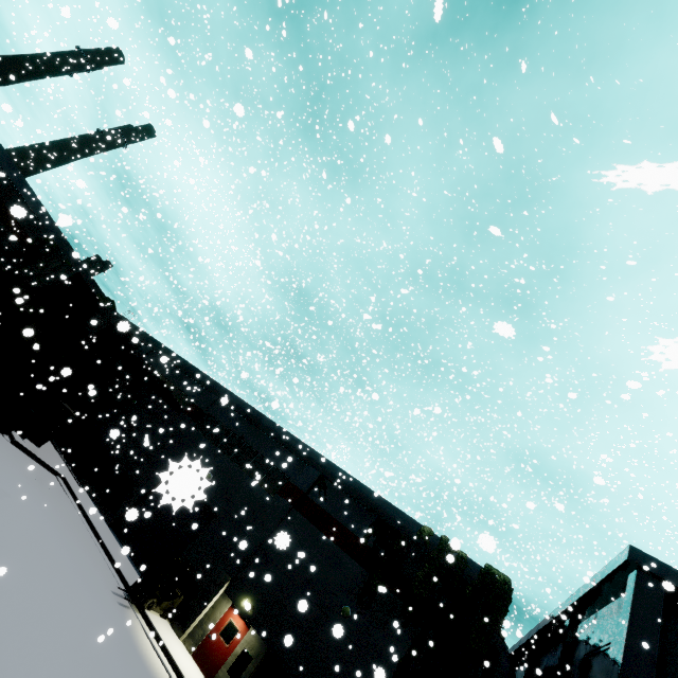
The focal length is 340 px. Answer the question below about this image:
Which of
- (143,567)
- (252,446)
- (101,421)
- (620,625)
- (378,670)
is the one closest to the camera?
(378,670)

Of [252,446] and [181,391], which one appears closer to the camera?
[252,446]

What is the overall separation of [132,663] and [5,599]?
532 cm

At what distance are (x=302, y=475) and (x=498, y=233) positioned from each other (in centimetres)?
2018

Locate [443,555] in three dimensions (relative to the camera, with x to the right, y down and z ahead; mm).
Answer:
(5146, 10684, 16719)

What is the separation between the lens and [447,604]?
610 inches

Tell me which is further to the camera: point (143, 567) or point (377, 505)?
point (377, 505)

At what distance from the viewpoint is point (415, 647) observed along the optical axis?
47.5ft

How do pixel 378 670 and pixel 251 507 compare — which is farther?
pixel 251 507

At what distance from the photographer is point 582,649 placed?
63.6ft

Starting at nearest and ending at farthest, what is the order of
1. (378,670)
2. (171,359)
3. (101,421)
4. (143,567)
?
1. (378,670)
2. (143,567)
3. (101,421)
4. (171,359)

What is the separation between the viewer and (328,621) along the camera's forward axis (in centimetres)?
1563

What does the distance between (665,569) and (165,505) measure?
1028 inches

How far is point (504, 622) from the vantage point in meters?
8.80

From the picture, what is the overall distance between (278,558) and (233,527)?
3316 mm

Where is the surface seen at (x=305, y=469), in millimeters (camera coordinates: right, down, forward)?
(-2093, 8207, 21266)

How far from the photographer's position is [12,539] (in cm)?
1084

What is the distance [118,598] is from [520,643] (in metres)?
34.5

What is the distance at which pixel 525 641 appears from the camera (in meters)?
28.9

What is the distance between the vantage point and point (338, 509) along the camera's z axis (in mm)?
19391

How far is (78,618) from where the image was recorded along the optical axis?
10633 millimetres

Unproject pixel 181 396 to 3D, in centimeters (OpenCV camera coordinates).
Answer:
(-1301, 477, 2803)

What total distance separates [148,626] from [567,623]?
81.8 feet
